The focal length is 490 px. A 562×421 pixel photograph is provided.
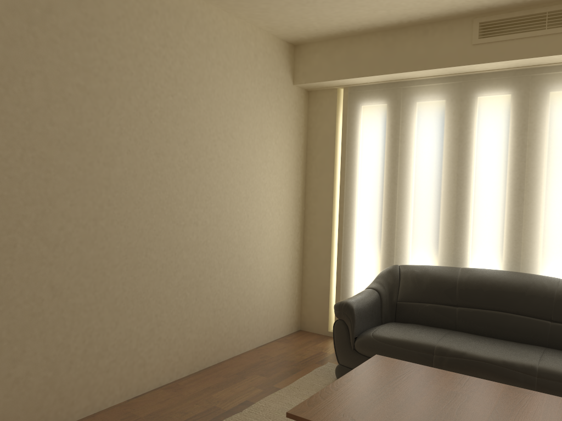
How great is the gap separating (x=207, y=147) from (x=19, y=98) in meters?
1.54

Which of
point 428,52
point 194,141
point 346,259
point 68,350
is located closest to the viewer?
point 68,350

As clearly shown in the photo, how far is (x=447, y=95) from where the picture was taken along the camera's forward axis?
14.4 ft

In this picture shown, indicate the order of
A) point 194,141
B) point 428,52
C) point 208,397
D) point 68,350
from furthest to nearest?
point 428,52 → point 194,141 → point 208,397 → point 68,350

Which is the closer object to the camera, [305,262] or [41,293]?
[41,293]

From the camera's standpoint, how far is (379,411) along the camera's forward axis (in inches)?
90.7

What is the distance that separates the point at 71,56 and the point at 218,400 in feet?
8.20

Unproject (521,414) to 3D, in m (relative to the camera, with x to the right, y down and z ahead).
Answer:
(1.15, 0.98, 2.32)

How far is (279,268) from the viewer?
493cm

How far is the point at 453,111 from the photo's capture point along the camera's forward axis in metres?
4.36

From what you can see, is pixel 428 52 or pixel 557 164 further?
pixel 428 52

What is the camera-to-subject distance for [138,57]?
3.37m

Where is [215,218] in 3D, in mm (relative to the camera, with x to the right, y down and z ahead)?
(-553, 72, 4107)

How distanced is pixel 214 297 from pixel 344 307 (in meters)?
1.11

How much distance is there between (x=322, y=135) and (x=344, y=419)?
11.2ft

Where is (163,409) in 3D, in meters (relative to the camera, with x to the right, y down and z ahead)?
(-0.80, 1.35, 3.30)

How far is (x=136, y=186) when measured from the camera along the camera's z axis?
3.41 m

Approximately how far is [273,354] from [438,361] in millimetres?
1612

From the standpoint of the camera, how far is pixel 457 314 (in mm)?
3926

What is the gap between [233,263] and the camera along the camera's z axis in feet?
14.2

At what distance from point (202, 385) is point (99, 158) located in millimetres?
1871

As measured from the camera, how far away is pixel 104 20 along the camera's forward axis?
313cm

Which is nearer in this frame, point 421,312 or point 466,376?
point 466,376
